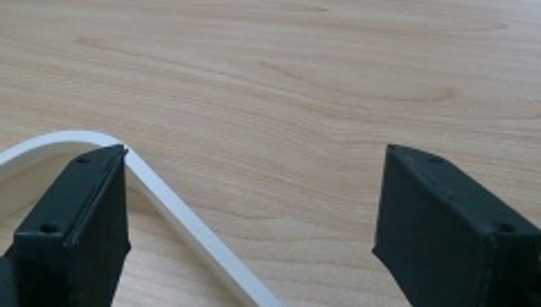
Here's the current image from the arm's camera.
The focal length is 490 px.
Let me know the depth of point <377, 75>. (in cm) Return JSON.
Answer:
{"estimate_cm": 26.1}
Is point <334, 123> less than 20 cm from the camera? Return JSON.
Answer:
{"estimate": false}
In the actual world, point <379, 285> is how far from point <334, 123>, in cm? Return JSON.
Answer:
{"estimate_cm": 8.4}
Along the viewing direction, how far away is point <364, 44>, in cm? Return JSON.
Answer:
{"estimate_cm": 27.9}
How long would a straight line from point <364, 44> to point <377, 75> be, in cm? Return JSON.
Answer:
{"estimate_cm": 2.7}
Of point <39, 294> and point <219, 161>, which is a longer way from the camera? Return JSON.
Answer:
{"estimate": "point <219, 161>"}
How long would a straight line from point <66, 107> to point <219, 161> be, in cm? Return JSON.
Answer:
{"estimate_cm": 9.3}
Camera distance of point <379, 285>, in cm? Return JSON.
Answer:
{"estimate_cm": 18.5}
